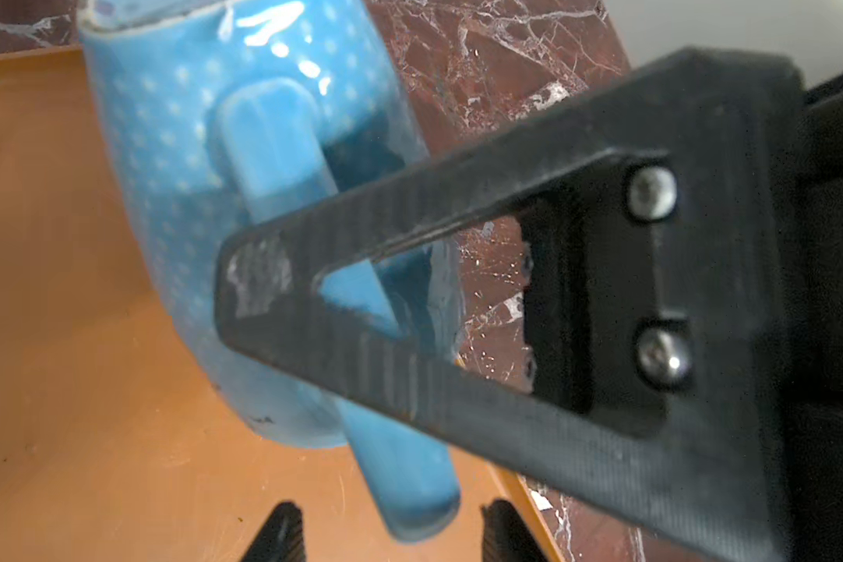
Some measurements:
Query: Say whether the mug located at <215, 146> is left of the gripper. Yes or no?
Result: Yes
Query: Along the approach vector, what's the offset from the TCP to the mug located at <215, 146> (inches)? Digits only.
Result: 1.1
